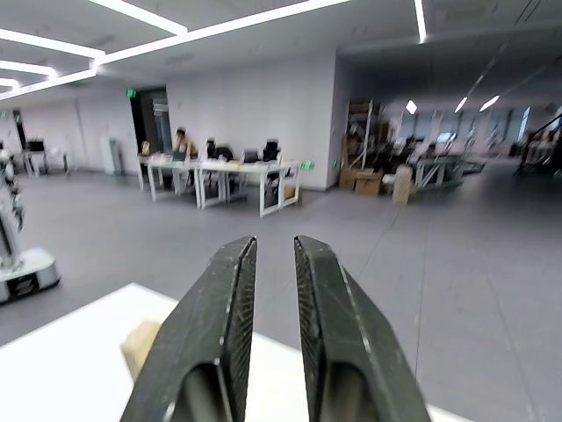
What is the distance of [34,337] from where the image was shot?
1.701 feet
